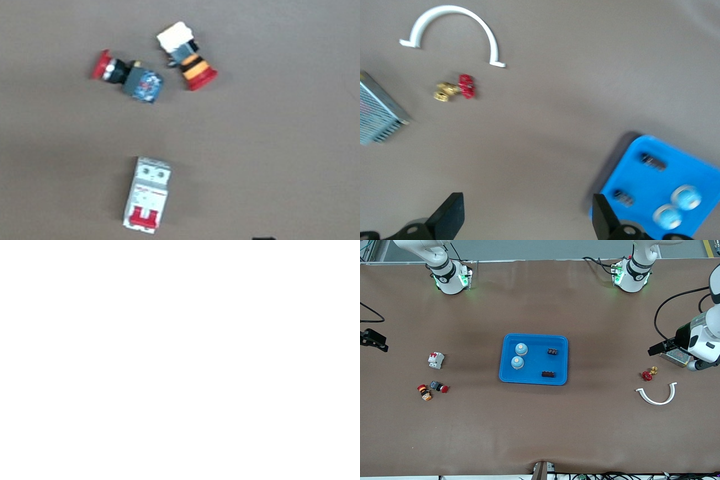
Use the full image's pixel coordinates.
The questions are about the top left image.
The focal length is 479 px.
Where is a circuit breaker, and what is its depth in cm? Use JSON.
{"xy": [149, 196], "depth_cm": 52.0}
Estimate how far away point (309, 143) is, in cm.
57.8
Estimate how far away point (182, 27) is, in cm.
54.1
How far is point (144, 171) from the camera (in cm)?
54.3
